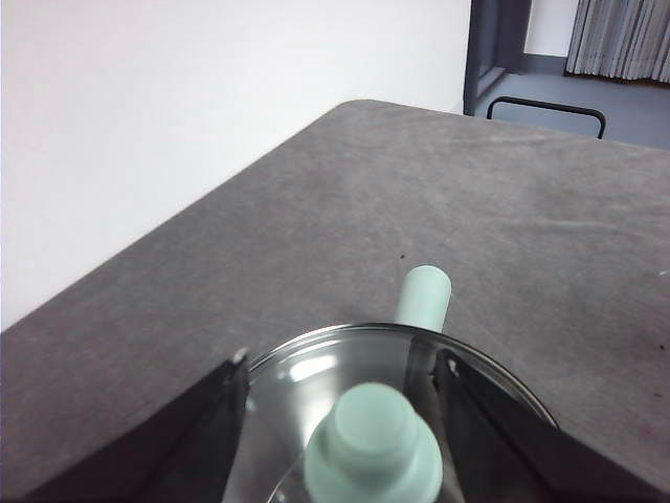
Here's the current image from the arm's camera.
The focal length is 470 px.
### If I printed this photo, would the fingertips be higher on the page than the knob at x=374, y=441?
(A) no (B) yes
B

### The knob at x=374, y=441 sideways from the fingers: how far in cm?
Right by 0.9 centimetres.

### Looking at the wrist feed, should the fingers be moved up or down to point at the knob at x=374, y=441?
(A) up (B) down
B

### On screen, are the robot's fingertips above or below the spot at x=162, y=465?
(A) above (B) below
A

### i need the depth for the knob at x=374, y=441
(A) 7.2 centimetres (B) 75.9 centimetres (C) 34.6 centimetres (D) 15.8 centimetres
D

